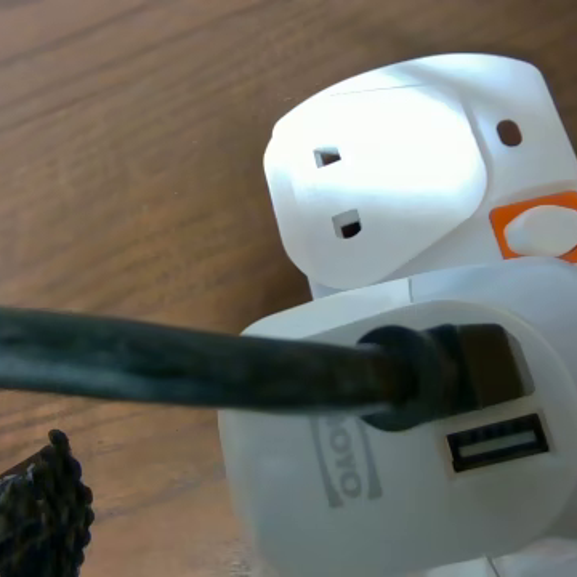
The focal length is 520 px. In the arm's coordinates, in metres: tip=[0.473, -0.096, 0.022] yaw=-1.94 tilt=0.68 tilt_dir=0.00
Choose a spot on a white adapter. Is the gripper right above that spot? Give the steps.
White adapter: pixel (439, 433)
Spot straight below the gripper: (322, 477)
Gap right in the picture ≈ 0.022 m
Gap up in the picture ≈ 0.009 m
Picture right, in the arm's axes = (cos(yaw), sin(yaw)) = (cos(-1.94), sin(-1.94)) = (-0.361, -0.933)
Picture up, in the arm's axes = (-sin(yaw), cos(yaw)) = (0.933, -0.361)
Move = gap right × picture right + gap up × picture up = 0.022 × (-0.361, -0.933) + 0.009 × (0.933, -0.361) = (0.000, -0.024) m
New position = tip + move = (0.473, -0.096) + (0.000, -0.024) = (0.473, -0.120) m
Distance to move = √(0.000² + (-0.024)²) = 0.024 m
Lined up (within 0.02 m)? 0.024 ≥ 0.02, so no
